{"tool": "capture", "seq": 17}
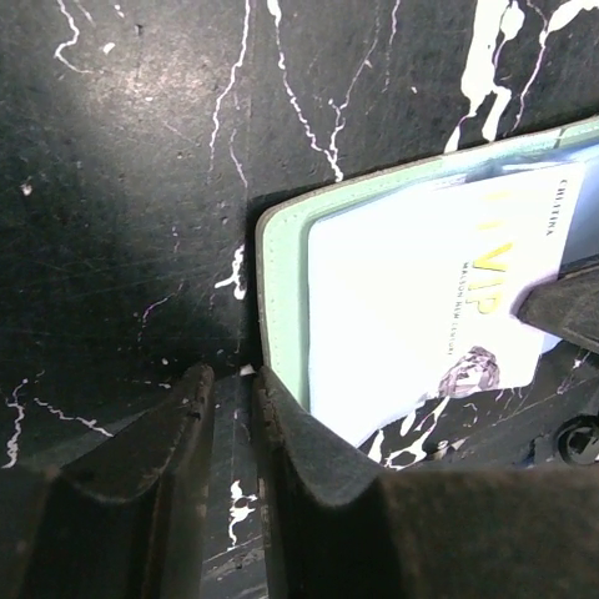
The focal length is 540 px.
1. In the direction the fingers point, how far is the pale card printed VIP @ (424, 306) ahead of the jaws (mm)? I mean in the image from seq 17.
approximately 23 millimeters
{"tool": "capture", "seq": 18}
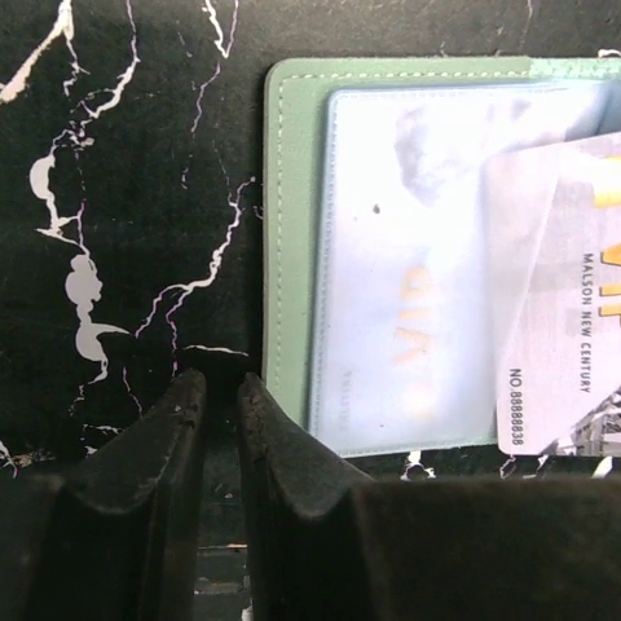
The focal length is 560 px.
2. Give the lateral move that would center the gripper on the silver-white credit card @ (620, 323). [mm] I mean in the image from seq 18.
right by 99 millimeters
